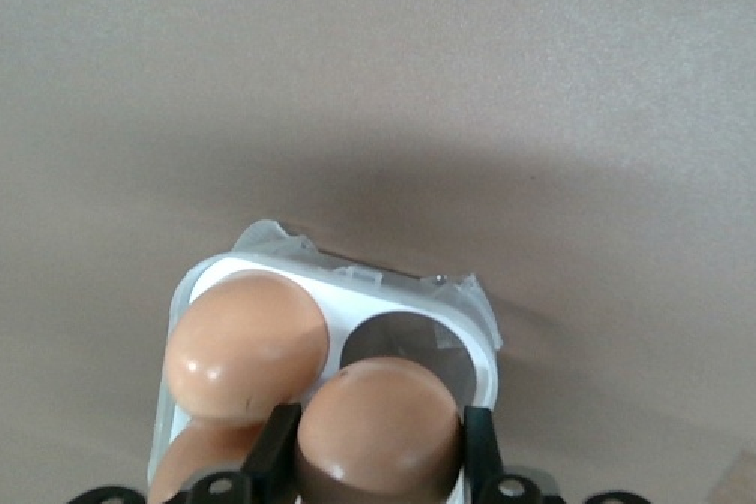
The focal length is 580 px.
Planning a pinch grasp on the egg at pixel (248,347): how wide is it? 4.3 cm.
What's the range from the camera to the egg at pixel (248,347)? 14.7 cm.
